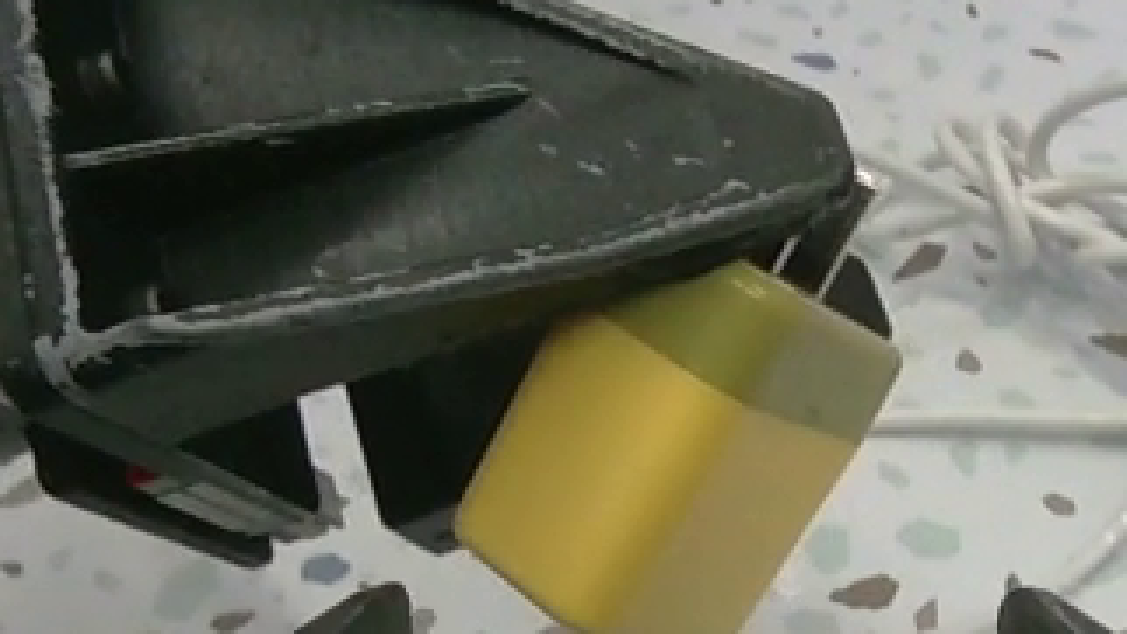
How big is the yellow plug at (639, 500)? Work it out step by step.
Physical size: about 4.4 cm
Edges: (566, 626), (771, 275)
Size in the image = sqrt((771 - 566)^2 + (626 - 275)^2) = 406 px
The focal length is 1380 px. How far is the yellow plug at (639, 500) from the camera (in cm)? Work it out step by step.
Distance from the camera = focal length * physical size / size in the image = 1380 * 4.4 / 406 = 15.0 cm
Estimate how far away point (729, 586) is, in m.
0.165
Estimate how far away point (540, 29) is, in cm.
15.0
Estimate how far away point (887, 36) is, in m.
0.594
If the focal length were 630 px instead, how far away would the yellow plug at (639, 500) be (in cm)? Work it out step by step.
Distance from the camera = focal length * physical size / size in the image = 630 * 4.4 / 406 = 6.8 cm
